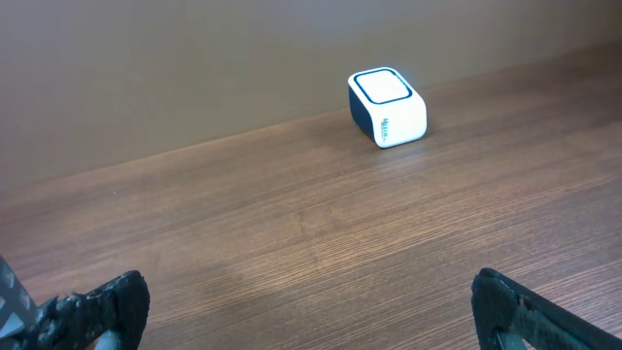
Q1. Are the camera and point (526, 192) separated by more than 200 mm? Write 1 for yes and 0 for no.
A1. 1

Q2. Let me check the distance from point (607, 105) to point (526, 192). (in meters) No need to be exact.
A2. Roughly 0.30 m.

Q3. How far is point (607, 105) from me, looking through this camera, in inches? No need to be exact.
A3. Roughly 20 in.

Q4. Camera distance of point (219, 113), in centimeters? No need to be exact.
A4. Roughly 57 cm.

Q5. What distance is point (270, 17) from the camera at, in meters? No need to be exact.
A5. Roughly 0.52 m.

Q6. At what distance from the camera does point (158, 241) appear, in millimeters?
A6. Roughly 370 mm.

